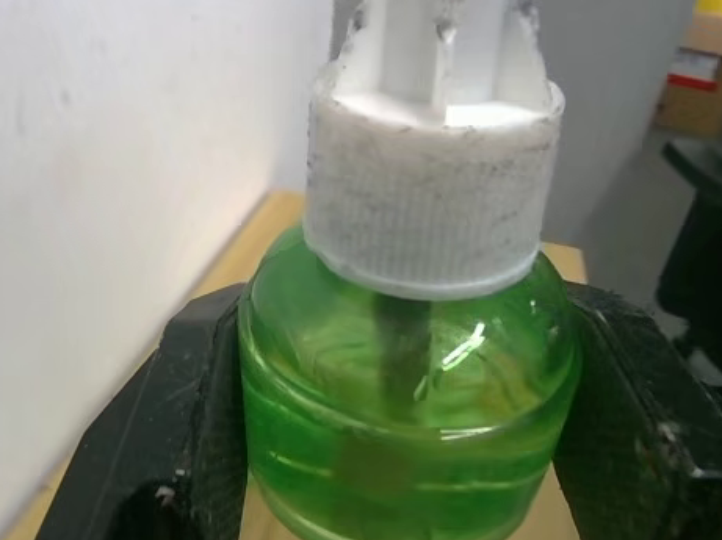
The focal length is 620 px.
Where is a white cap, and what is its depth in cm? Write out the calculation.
Pixel: (437, 110)
Endpoints: (323, 76), (559, 92)
Size in pixels = sqrt((559 - 323)^2 + (92 - 76)^2) = 237 px
True size ≈ 2.2 cm
Distance = focal length * true size / size in pixels = 620 * 2.2 / 237 = 5.8 cm
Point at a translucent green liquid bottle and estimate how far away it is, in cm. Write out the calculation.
Pixel: (406, 418)
Endpoints: (244, 389), (562, 424)
Size in pixels = sqrt((562 - 244)^2 + (424 - 389)^2) = 320 px
True size ≈ 3.6 cm
Distance = focal length * true size / size in pixels = 620 * 3.6 / 320 = 7.0 cm
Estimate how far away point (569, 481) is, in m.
0.08
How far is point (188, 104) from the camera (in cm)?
37.6
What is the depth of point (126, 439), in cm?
6.1
